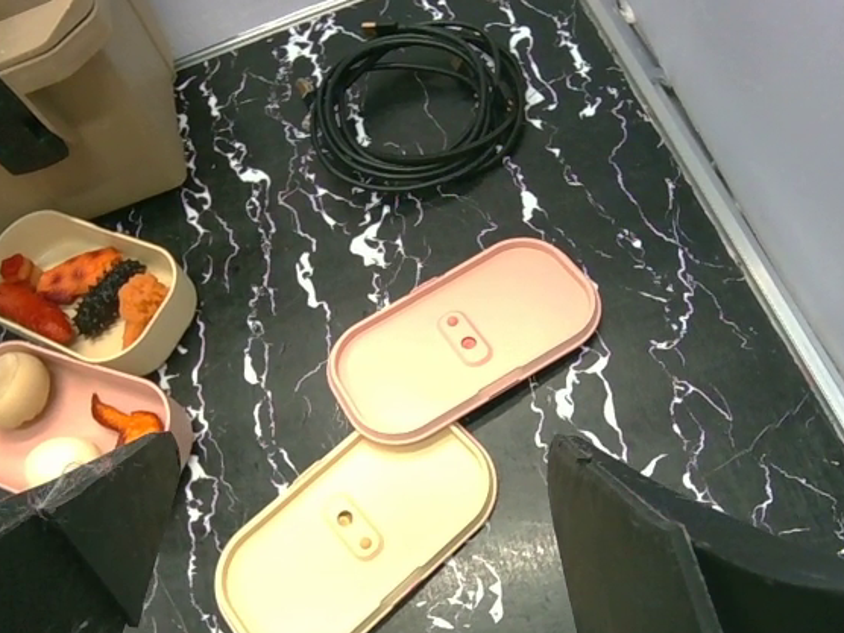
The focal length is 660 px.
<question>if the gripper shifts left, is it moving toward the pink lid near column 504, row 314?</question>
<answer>no</answer>
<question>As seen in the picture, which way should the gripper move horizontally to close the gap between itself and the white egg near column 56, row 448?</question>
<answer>left</answer>
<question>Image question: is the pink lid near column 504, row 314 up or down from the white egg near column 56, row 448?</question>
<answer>up</answer>
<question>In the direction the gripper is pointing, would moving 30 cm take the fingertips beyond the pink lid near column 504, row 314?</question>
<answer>yes</answer>
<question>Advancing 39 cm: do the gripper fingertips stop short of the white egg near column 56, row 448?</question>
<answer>no</answer>
